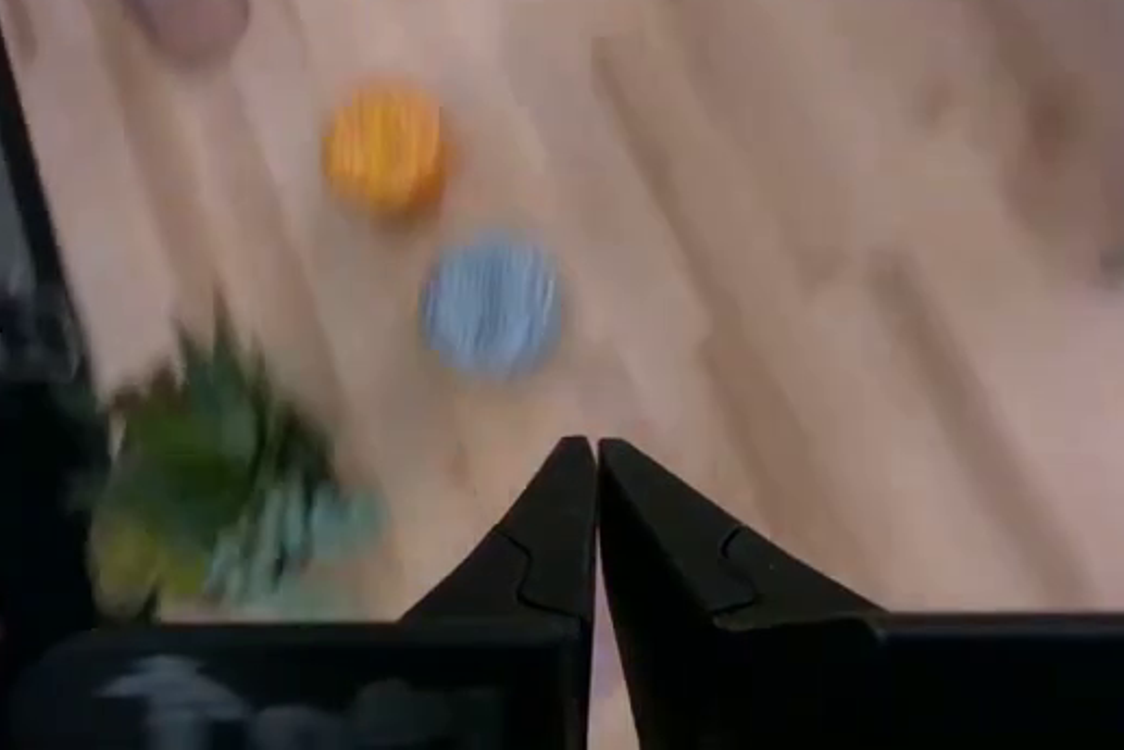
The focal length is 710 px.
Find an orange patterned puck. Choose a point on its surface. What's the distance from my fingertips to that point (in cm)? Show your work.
Where the fingertips would meet: pixel (609, 478), depth: about 10.9 cm
Orange patterned puck: pixel (385, 144), depth: about 32.4 cm
Forward = object depth - fingertip depth = 32.4 - 10.9 = 21.5 cm
Right of the fingertips: about -8.2 cm
Down from the fingertips: about -11.7 cm
Total distance = sqrt(forward^2 + right^2 + down^2) = sqrt(21.5^2 + (-8.2)^2 + (-11.7)^2) = 25.8 cm
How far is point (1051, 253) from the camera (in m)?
0.291
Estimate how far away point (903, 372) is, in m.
0.299
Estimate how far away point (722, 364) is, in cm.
31.6
